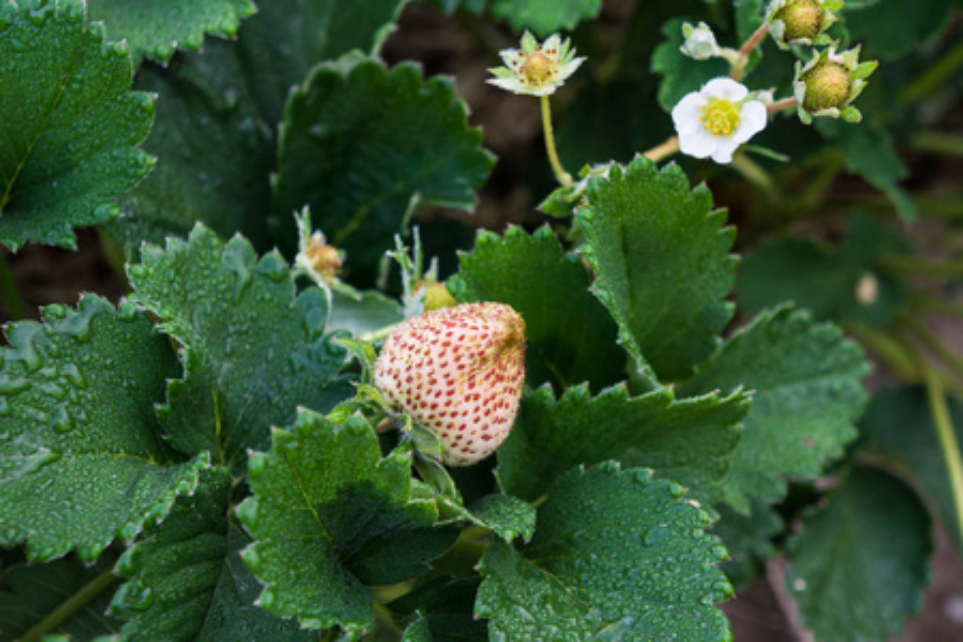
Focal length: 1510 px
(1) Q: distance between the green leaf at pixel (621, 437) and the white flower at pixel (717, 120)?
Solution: In the real scene, the green leaf at pixel (621, 437) and the white flower at pixel (717, 120) are separated by 7.5cm, point to point.
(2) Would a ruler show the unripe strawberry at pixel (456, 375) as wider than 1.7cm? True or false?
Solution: true
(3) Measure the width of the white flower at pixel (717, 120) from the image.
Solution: A grasp on the white flower at pixel (717, 120) requires a jaw opening of about 2.0cm.
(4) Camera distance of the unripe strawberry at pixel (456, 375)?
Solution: The unripe strawberry at pixel (456, 375) is at a depth of 32.0cm.
